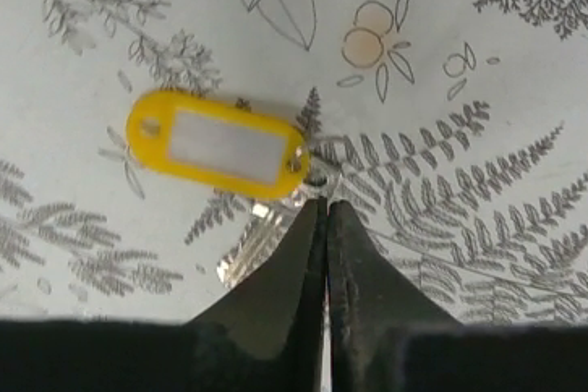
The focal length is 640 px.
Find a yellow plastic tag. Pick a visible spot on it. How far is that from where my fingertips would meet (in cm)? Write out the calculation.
Where the fingertips would meet: pixel (329, 213), depth ≈ 14.9 cm
Yellow plastic tag: pixel (219, 144), depth ≈ 16.8 cm
Ahead = object depth − fingertip depth = 16.8 − 14.9 = 1.9 cm
Right of the fingertips ≈ -2.9 cm
Down from the fingertips ≈ -1.6 cm
Distance = √(ahead² + right² + down²) = √(1.9² + (-2.9)² + (-1.6)²) = 3.8 cm
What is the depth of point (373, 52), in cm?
16.2
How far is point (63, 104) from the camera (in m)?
0.166
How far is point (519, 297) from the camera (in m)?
0.198
